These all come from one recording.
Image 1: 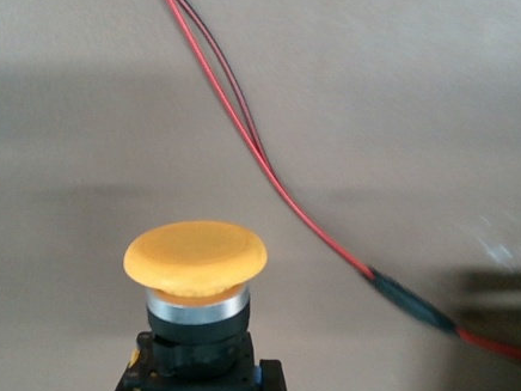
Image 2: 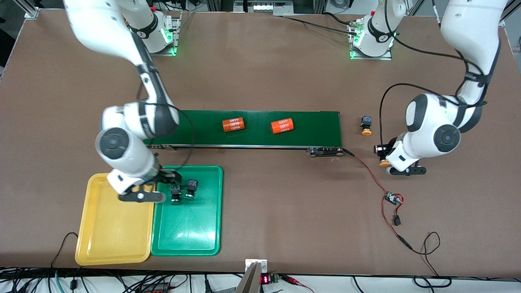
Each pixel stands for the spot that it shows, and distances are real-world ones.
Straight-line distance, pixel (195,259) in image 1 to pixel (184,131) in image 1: 10.0 cm.
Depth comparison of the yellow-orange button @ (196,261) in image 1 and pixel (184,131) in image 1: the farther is pixel (184,131) in image 1.
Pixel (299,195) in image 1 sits 22.7 cm from the camera.
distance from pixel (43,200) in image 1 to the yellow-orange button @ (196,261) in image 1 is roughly 12.7 cm
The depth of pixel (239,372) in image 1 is 13.4 cm.
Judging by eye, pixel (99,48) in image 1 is 19.9 cm from the camera.
